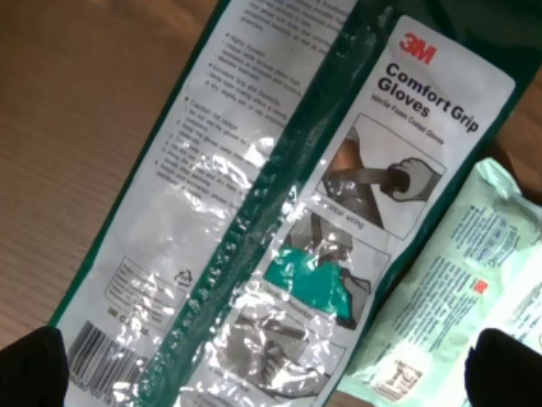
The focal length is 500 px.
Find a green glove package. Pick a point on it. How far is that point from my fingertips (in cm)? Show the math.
Where the fingertips would meet: at (258, 356), depth: about 9.5 cm
Green glove package: at (372, 49), depth: about 21.1 cm
Forward = object depth - fingertip depth = 21.1 - 9.5 = 11.6 cm
Right of the fingertips: about 4.8 cm
Down from the fingertips: about -9.0 cm
Total distance = sqrt(forward^2 + right^2 + down^2) = sqrt(11.6^2 + 4.8^2 + (-9.0)^2) = 15.4 cm
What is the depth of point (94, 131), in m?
0.24
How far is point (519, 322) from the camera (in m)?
0.21
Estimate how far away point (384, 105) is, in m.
0.21
